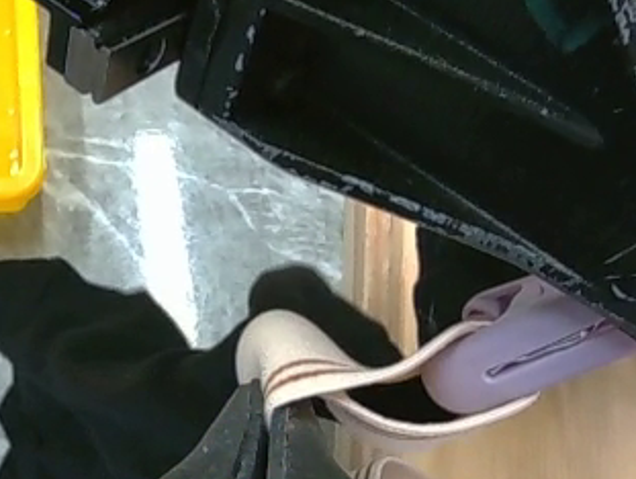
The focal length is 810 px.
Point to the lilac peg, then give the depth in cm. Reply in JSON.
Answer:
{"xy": [530, 355], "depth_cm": 14.4}

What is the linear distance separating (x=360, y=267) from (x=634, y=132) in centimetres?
37.4

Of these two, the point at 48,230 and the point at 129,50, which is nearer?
the point at 129,50

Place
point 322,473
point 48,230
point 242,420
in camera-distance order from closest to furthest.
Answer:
1. point 322,473
2. point 242,420
3. point 48,230

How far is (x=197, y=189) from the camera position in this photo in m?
0.50

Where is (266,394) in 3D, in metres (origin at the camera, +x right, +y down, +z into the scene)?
(-0.009, 0.026, 0.136)

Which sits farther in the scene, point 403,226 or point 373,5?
point 403,226

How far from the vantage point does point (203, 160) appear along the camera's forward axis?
51.1cm

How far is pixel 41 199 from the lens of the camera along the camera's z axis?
478mm

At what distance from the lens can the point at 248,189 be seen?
1.681 ft

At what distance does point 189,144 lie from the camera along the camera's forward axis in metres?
0.51

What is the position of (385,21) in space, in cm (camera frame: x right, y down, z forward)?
(0.9, -3.0, 11.6)

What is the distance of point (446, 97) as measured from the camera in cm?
12.2

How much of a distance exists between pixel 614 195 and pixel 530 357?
38mm

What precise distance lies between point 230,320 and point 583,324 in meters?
0.36

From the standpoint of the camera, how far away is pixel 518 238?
12.8cm

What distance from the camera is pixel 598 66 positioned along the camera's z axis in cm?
11.0

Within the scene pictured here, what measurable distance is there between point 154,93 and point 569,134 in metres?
0.43
